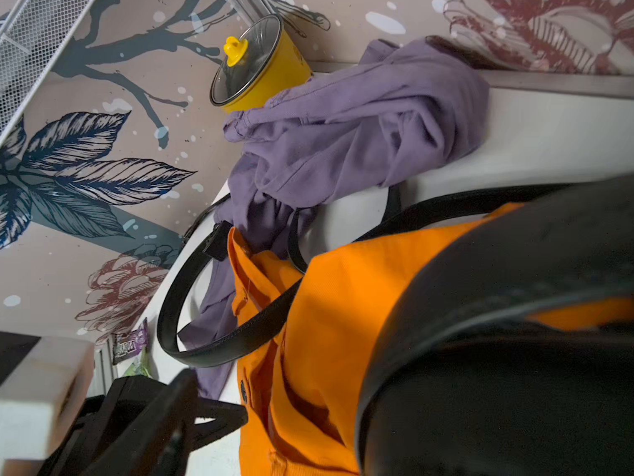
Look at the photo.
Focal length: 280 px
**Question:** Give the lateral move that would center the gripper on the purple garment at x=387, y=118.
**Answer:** 9.1 cm right.

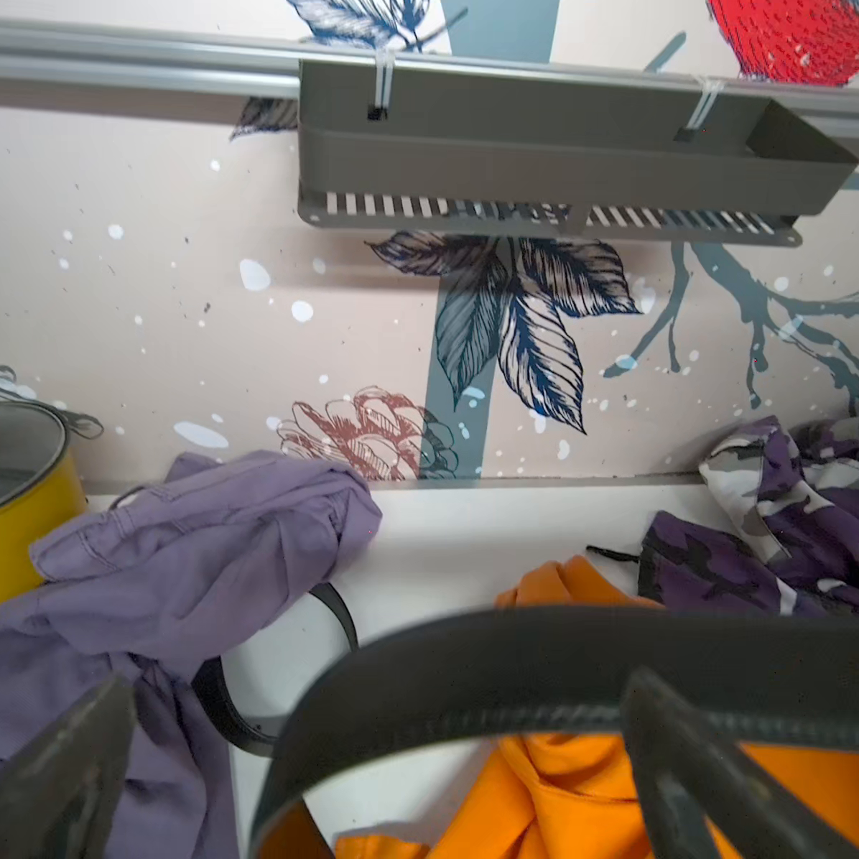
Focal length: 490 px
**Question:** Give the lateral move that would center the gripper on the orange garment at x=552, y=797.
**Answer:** 10.9 cm right.

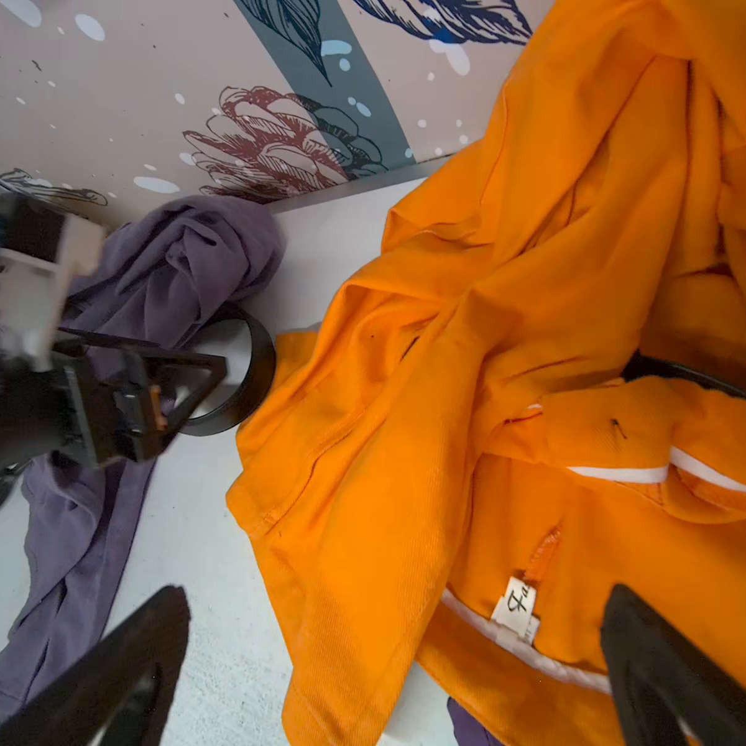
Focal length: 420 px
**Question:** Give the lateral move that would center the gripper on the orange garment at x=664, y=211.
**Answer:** 13.5 cm right.

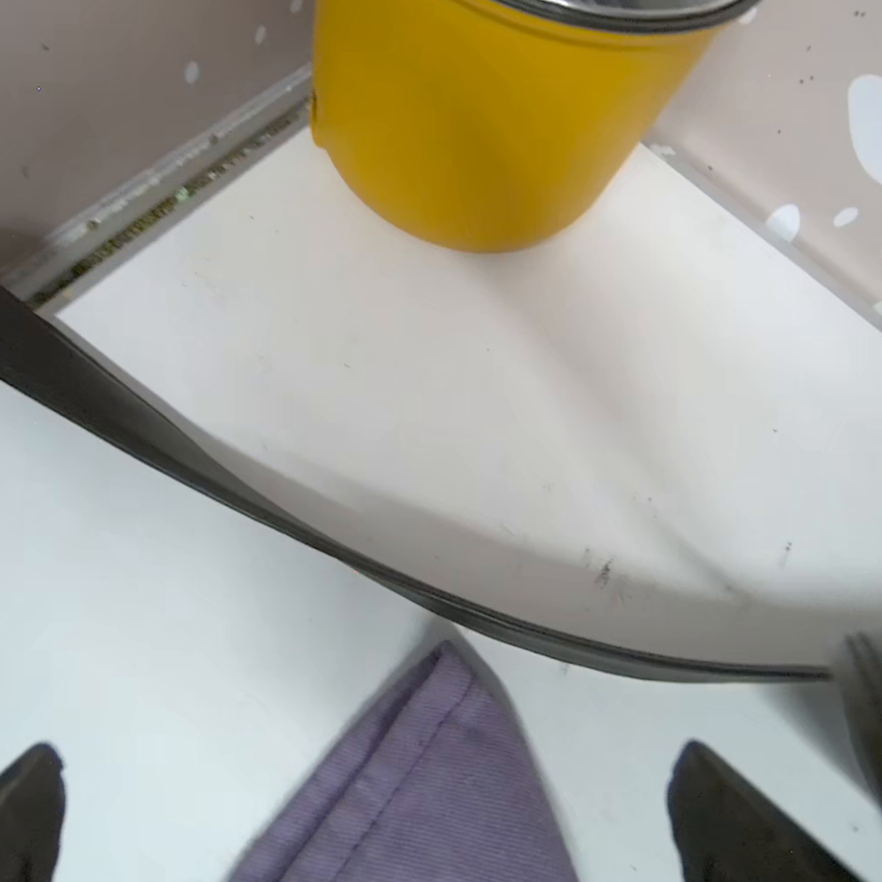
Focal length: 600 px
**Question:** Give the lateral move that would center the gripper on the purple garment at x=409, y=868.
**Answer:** 1.4 cm right.

